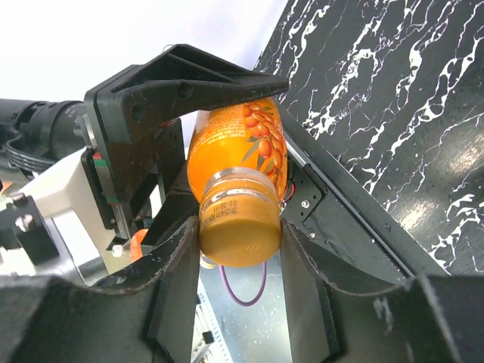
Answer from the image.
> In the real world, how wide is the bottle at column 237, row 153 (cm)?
5.4cm
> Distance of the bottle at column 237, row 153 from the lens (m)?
0.154m
